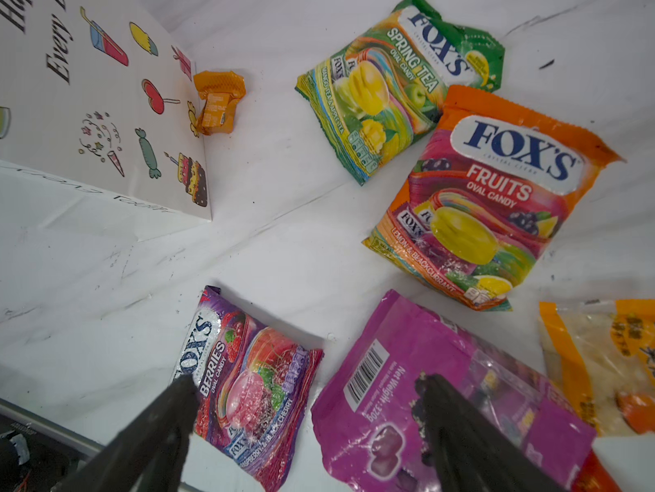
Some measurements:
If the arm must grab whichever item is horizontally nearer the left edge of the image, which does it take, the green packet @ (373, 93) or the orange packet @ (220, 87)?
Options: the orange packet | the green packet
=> the orange packet
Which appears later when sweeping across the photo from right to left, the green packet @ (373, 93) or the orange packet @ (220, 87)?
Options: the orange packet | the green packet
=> the orange packet
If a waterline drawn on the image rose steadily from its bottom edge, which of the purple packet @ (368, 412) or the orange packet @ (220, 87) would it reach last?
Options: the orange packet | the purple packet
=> the orange packet
